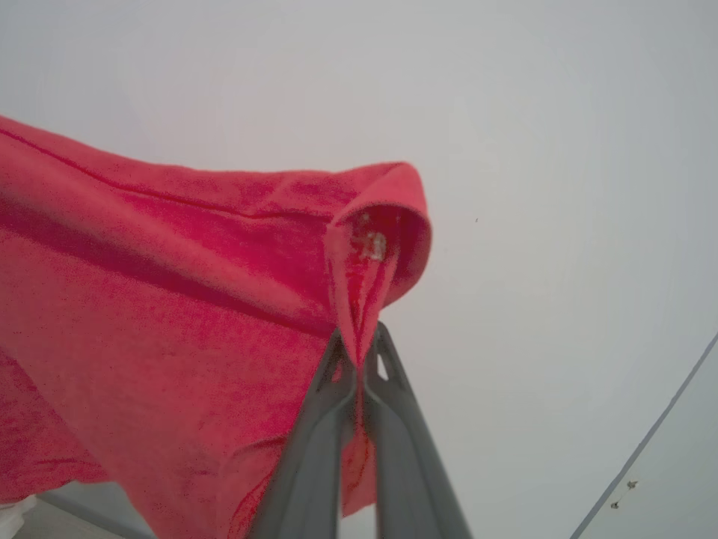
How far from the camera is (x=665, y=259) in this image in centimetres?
37.1

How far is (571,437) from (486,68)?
391mm

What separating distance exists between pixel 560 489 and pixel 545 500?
22mm

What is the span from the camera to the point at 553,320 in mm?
340

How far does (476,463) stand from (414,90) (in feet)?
1.34

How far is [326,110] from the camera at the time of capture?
0.41m

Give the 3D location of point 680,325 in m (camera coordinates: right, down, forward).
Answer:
(0.321, 0.056, 0.368)

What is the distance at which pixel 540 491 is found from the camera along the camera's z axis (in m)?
0.41

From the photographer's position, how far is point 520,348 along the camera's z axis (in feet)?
1.16

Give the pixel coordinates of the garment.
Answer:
(99,299)

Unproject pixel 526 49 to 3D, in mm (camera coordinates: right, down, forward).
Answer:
(171, -226, 377)

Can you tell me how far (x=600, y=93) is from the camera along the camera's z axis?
1.237ft

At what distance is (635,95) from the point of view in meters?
0.37

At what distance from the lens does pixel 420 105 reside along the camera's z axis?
39.8cm

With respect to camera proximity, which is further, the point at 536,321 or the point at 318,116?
the point at 318,116

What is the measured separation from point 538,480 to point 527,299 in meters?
0.21
